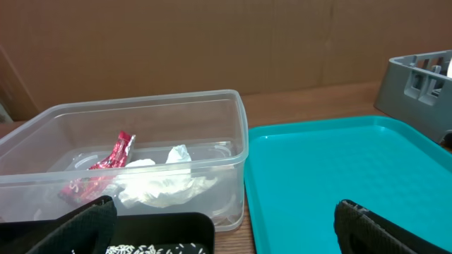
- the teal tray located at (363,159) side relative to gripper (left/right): Right
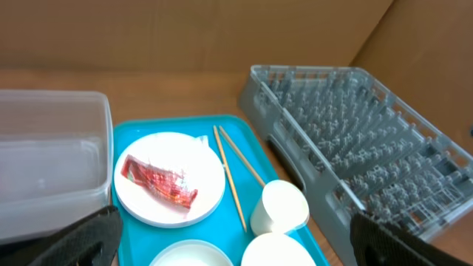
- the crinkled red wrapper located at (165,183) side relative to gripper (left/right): Left
